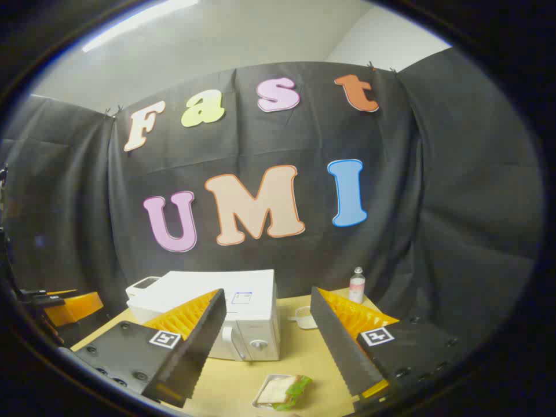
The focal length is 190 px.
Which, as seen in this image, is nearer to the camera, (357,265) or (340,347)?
(340,347)

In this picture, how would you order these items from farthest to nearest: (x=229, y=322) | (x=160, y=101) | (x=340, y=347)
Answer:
(x=160, y=101), (x=229, y=322), (x=340, y=347)

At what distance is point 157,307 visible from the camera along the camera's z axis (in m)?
0.341

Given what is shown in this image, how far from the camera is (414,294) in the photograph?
28.74 inches

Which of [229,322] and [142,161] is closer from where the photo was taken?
[229,322]

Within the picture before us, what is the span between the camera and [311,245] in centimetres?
73.1

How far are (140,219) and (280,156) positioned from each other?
2.384ft

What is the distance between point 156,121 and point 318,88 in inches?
31.74

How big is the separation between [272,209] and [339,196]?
10.65 inches

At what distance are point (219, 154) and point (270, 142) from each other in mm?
213

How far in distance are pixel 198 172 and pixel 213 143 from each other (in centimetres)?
15.2

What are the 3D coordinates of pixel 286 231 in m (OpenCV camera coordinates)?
(0.035, 0.104, 0.720)

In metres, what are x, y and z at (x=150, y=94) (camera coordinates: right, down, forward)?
(-0.708, -0.755, 0.662)

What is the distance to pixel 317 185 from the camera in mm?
704

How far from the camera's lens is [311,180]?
0.702m

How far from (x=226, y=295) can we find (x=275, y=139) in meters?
0.639

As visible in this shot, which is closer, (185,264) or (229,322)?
(229,322)

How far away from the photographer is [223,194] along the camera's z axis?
0.700 m

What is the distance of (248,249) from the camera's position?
2.385 ft

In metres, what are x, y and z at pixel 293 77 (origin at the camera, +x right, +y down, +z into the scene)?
(0.086, -0.708, 0.674)

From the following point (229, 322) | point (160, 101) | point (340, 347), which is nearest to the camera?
point (340, 347)

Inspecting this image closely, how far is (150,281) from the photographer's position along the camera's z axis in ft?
2.118

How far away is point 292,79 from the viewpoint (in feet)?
2.211
